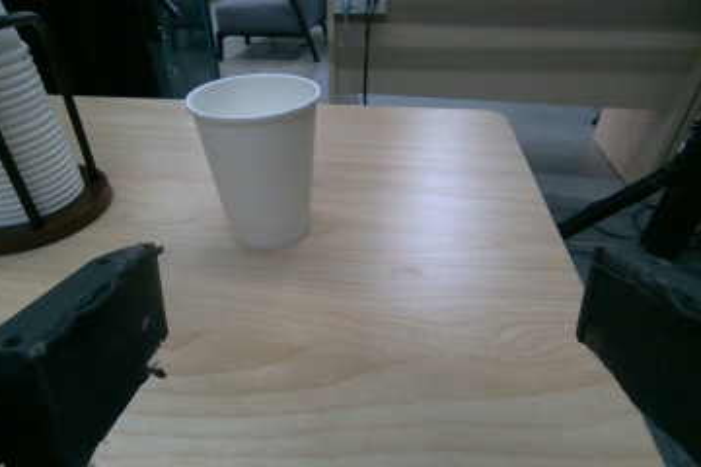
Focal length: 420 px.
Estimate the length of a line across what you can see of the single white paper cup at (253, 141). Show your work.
Physical size ≈ 10.9 cm
Opposite edges: (253, 74), (253, 248)
Size in the image = 248 - 74 = 174 px
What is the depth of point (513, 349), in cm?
20.3
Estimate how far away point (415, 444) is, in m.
0.166
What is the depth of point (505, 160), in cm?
36.6
